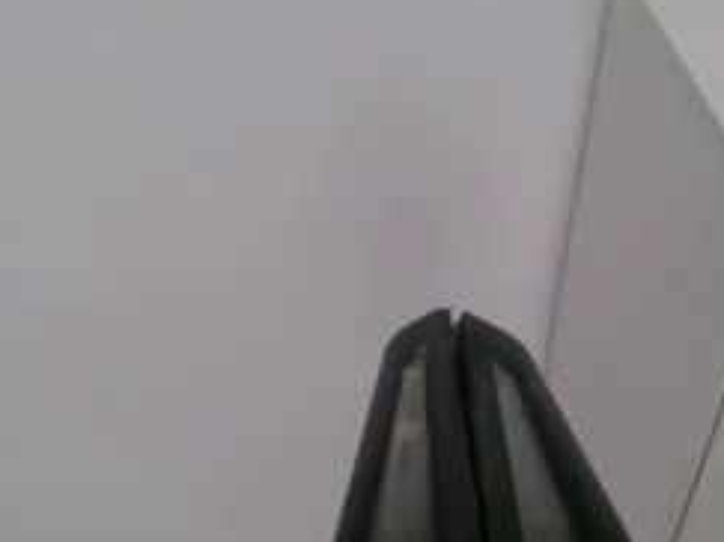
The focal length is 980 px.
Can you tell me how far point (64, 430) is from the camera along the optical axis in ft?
2.302

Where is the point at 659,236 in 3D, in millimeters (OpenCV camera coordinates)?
(132, -15, 438)

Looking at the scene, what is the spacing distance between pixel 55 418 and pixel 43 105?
246 mm

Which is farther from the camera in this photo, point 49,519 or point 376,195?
point 49,519

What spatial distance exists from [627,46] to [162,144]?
258 mm

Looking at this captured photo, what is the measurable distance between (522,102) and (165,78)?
0.197 m

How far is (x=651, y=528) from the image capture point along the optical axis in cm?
44.3

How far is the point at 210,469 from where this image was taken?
0.732m

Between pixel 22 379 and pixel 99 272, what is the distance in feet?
0.371

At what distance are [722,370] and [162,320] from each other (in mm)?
388

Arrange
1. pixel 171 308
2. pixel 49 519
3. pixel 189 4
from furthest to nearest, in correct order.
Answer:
pixel 49 519 > pixel 171 308 > pixel 189 4

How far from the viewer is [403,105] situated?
562mm

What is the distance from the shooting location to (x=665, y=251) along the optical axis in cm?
42.8

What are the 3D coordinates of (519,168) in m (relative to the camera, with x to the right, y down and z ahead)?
(0.092, -0.059, 0.584)

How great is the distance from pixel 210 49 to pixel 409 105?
113mm

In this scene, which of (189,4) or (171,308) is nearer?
(189,4)

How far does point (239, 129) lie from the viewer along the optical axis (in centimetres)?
56.7

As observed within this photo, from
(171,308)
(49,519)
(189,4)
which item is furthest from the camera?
(49,519)

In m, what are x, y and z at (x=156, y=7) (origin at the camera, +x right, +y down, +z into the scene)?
(-0.106, -0.135, 0.524)

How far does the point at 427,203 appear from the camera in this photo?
598 millimetres

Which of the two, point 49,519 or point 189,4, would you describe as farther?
point 49,519

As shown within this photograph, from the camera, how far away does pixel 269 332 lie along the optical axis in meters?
0.654

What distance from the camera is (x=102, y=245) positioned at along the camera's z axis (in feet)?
1.997
